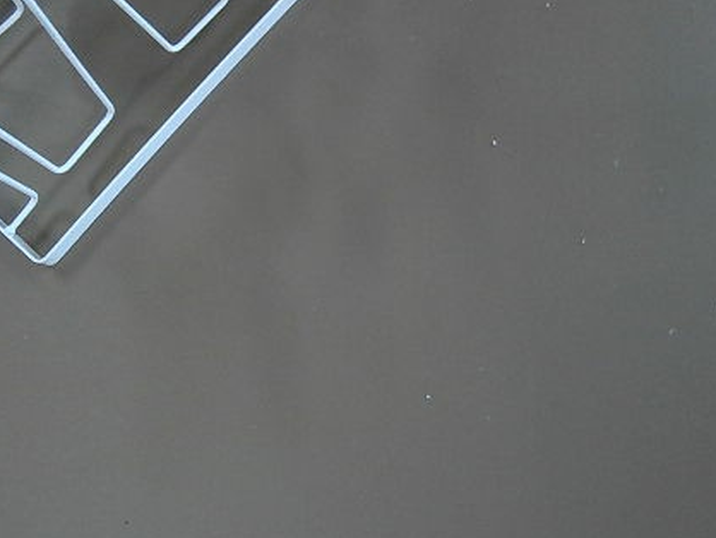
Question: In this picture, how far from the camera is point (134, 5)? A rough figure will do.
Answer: 42 cm

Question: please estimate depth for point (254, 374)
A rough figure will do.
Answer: 40 cm

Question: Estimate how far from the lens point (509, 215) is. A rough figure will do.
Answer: 41 cm

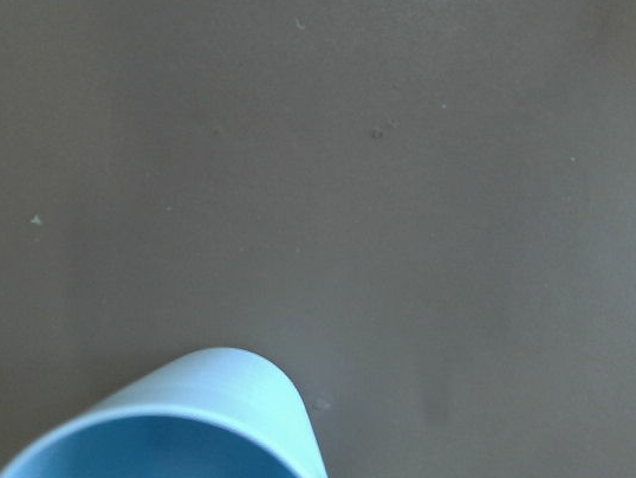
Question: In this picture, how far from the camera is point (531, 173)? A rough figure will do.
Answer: 18 cm

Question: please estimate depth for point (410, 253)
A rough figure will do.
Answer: 19 cm

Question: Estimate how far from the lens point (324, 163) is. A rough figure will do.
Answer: 18 cm

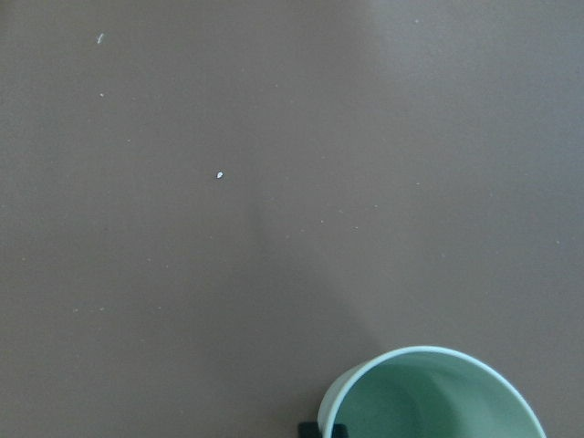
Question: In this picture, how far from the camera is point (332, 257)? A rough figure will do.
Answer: 23 cm

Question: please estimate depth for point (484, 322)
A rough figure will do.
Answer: 22 cm

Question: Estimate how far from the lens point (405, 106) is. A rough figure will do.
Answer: 24 cm

